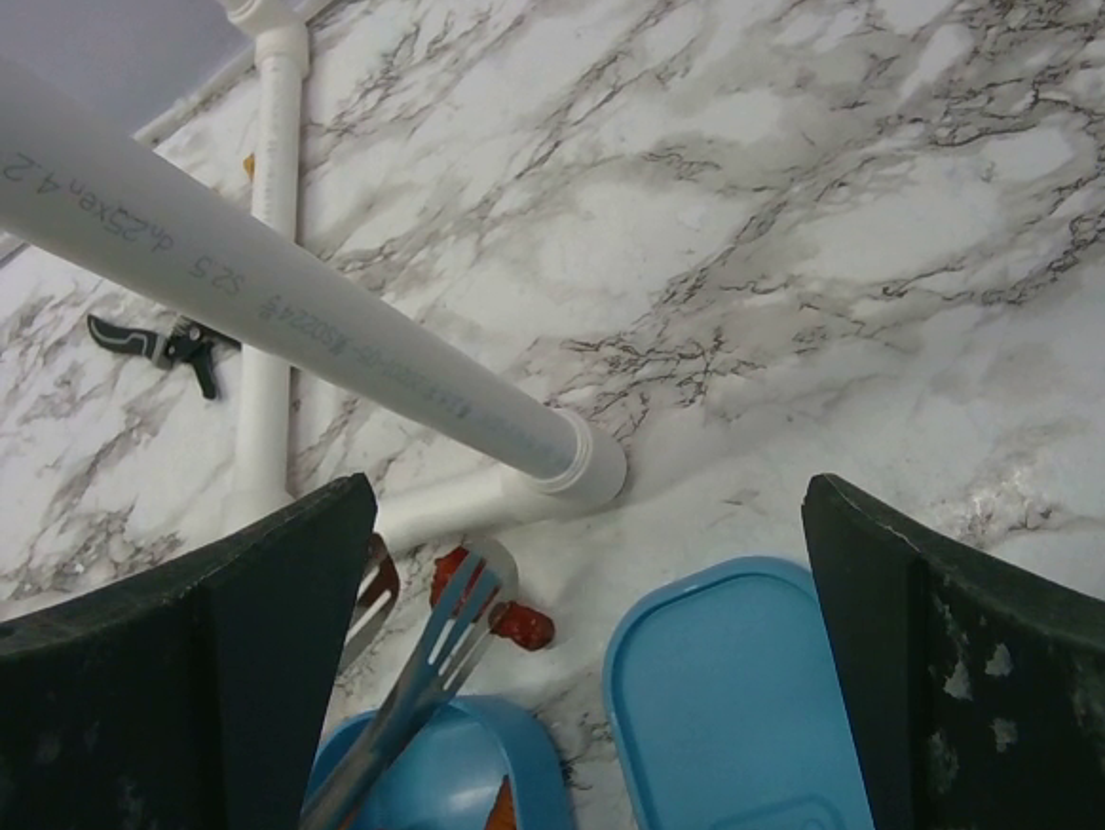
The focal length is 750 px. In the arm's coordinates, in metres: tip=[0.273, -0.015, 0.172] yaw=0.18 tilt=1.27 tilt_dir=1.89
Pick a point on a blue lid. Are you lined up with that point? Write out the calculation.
Blue lid: at (724, 699)
Going straight down, the gripper lands at: (768, 582)
Offset right in the image: about -0.021 m
Offset up in the image: about -0.041 m
Image right, in the arm's axes = (cos(yaw), sin(yaw)) = (cos(0.18), sin(0.18)) = (0.984, 0.179)
Image up, in the arm's axes = (-sin(yaw), cos(yaw)) = (-0.179, 0.984)
Move = offset right * image right + offset up * image up = -0.021 * (0.984, 0.179) + (-0.041) * (-0.179, 0.984) = (-0.013, -0.044) m
New position = tip + move = (0.273, -0.015) + (-0.013, -0.044) = (0.260, -0.059) m
Distance to move = sqrt((-0.013)^2 + (-0.044)^2) = 0.046 m
Lined up (within 0.02 m)? 0.046 >= 0.02, so no
